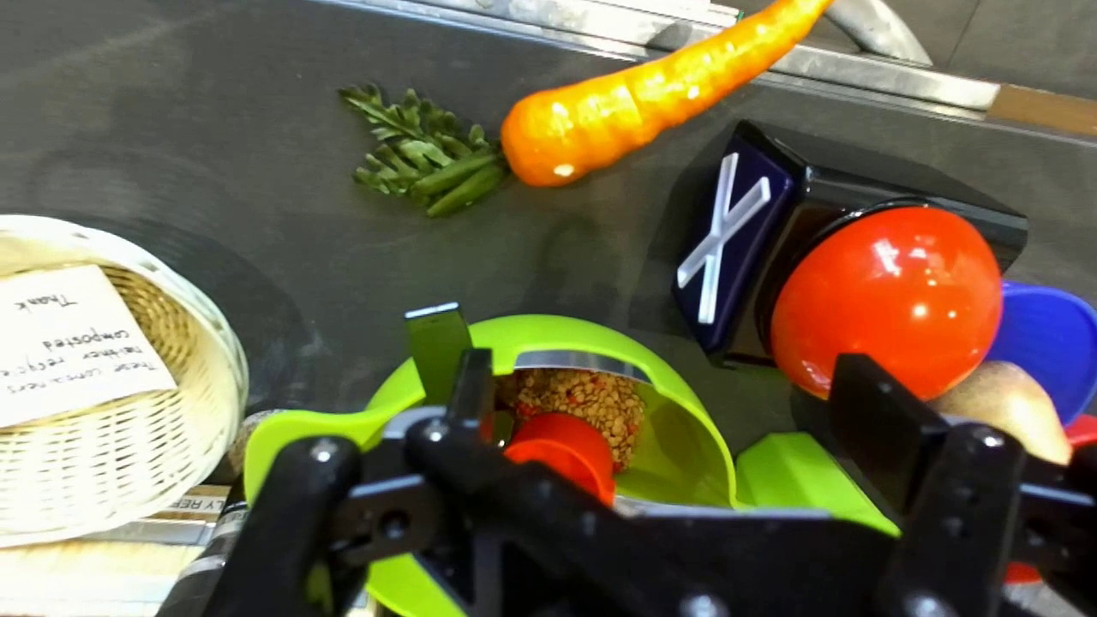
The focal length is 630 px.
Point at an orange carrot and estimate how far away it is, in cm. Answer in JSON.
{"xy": [577, 125], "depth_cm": 25.1}
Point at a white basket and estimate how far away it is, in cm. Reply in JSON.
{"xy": [100, 464], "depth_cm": 33.1}
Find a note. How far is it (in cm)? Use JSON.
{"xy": [81, 361], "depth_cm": 32.3}
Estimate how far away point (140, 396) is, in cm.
34.1
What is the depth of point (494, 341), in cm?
30.6
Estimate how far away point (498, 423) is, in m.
0.355
